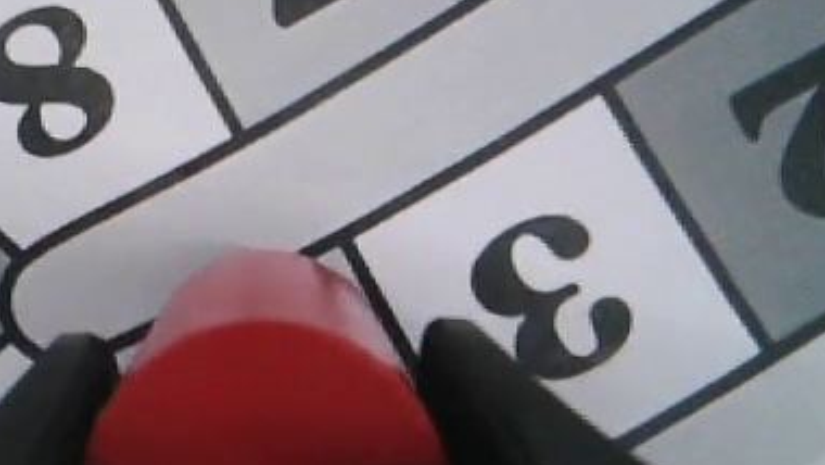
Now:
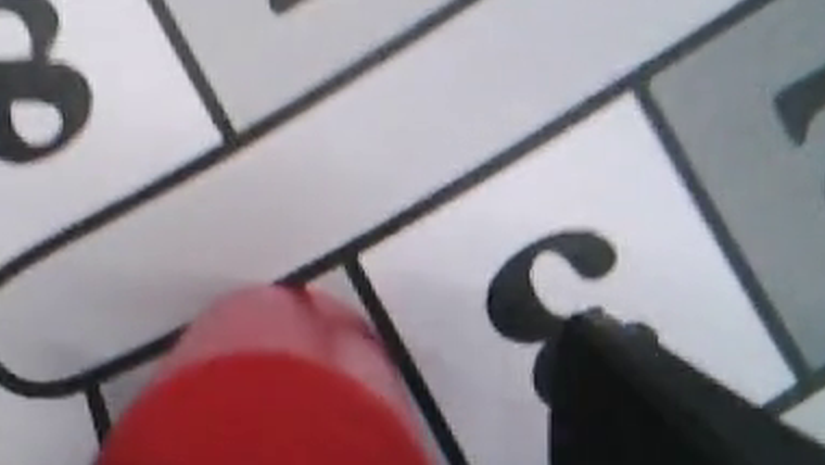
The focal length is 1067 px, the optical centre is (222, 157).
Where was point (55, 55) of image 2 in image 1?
[81, 63]
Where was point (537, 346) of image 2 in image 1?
[518, 319]
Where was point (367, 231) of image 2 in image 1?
[362, 217]
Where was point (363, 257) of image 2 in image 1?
[358, 240]
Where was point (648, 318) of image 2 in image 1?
[622, 293]
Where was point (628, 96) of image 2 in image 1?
[597, 99]
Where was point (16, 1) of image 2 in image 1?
[48, 17]
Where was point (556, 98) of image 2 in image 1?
[533, 101]
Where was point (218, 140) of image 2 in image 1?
[227, 135]
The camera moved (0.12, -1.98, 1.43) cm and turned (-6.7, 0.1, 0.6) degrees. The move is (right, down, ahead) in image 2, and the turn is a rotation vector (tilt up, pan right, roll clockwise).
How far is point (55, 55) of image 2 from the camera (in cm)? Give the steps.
In image 1: (81, 63)
Lens distortion: small
Corrected for the turn = (81, 63) rotated by (6.7, -0.1, -0.6) degrees = (75, -63)
Disparity in y = -63 − 55 = -118 px
Pixels from centre = -63 − 157 = -220 px
Depth = (focal length × move down − pixels from centre × move ahead) ÷ disparity = (1067 × (-1.98) − (-220) × 1.43) ÷ (-118) = (-2112.66 − (-314.6)) ÷ (-118) = -1798.06 ÷ (-118) = 15.2 cm
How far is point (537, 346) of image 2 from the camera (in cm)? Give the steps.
In image 1: (518, 319)
Lens distortion: small
Corrected for the turn = (518, 319) rotated by (6.7, -0.1, -0.6) degrees = (514, 190)
Disparity in y = 190 − 346 = -156 px
Pixels from centre = 190 − 157 = 33 px
Depth = (focal length × move down − pixels from centre × move ahead) ÷ disparity = (1067 × (-1.98) − 33 × 1.43) ÷ (-156) = (-2112.66 − 47.19) ÷ (-156) = -2159.85 ÷ (-156) = 13.8 cm
